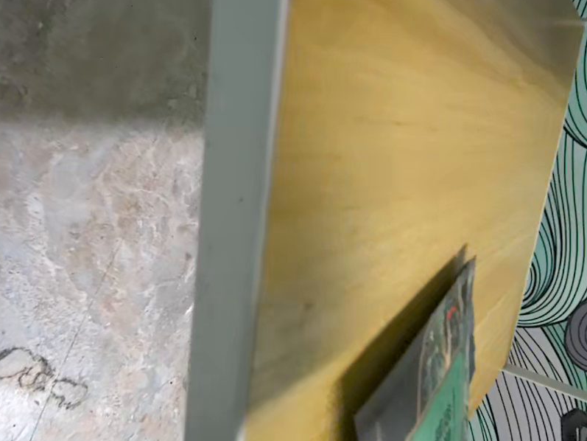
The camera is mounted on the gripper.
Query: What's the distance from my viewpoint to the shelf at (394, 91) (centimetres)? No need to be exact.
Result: 10 centimetres
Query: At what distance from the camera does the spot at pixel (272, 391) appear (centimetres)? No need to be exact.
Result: 8 centimetres
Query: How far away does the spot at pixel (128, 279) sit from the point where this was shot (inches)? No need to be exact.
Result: 10 inches
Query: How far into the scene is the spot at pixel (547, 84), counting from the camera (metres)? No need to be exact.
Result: 0.23 metres
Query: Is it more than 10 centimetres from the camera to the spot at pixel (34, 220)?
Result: yes
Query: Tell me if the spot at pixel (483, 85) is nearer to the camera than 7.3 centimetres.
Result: no
